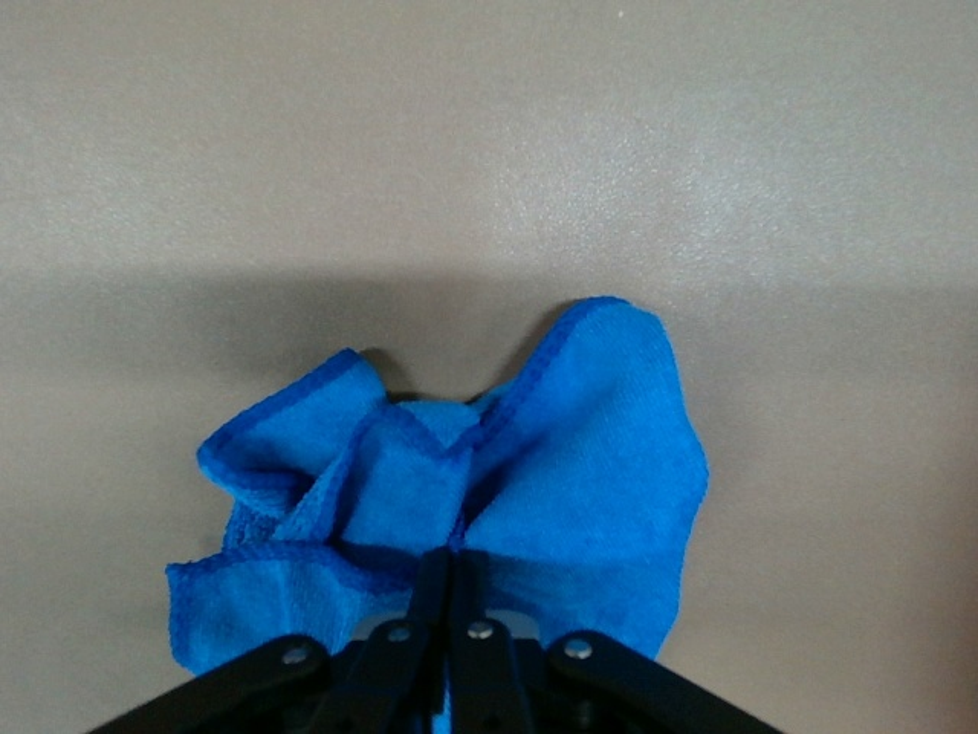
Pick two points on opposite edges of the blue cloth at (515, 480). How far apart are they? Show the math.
True size ≈ 12.5 cm
Opposite edges: (228, 491), (706, 473)
Apparent size = √((706 − 228)² + (491 − 473)²) = 478 px
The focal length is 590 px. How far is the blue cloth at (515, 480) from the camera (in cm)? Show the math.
Depth = focal length × true size / apparent size = 590 × 12.5 / 478 = 15.4 cm
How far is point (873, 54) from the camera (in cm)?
15.1
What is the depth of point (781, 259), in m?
0.161
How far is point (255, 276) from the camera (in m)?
0.165
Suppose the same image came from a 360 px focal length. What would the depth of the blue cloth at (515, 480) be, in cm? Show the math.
Depth = focal length × true size / apparent size = 360 × 12.5 / 478 = 9.4 cm
